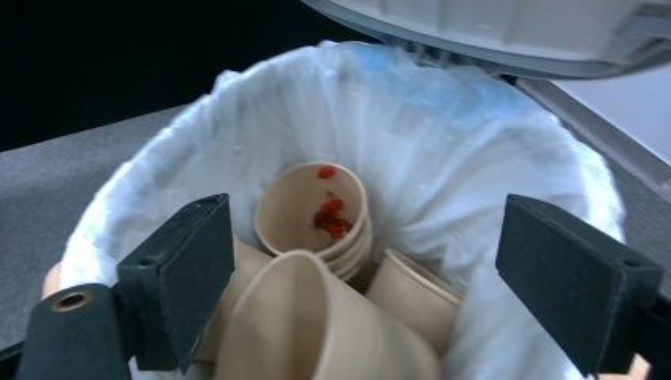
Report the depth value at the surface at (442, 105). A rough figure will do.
18 centimeters
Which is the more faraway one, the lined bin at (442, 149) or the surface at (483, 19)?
The lined bin at (442, 149)
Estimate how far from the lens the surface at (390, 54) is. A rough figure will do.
20 centimeters
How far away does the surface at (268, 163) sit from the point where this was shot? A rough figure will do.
23 centimeters
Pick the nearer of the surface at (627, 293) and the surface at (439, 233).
The surface at (627, 293)
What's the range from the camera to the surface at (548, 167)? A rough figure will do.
16 centimeters
